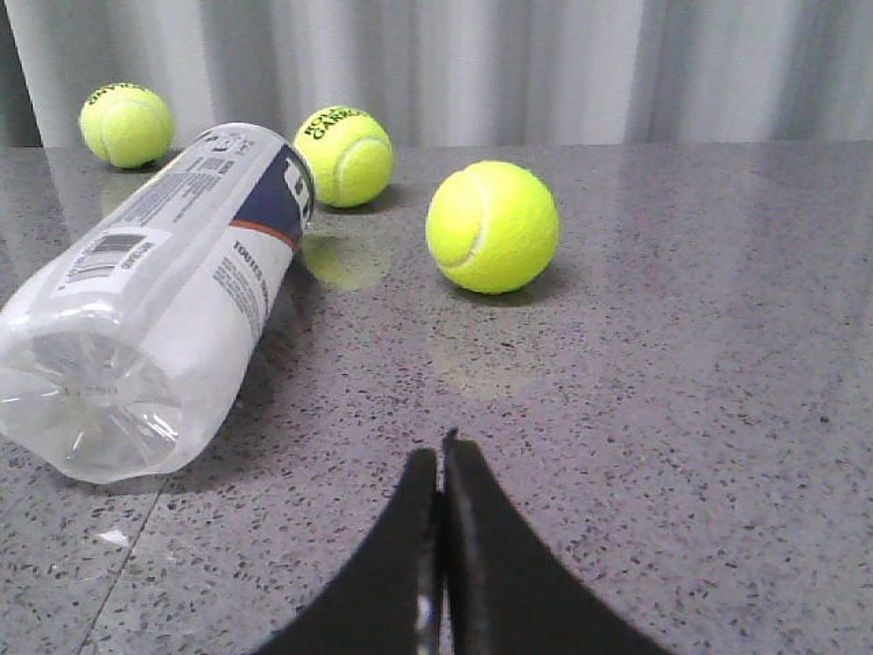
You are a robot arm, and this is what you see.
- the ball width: 0.065 m.
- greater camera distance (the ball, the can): The ball.
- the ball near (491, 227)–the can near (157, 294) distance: 0.150 m.
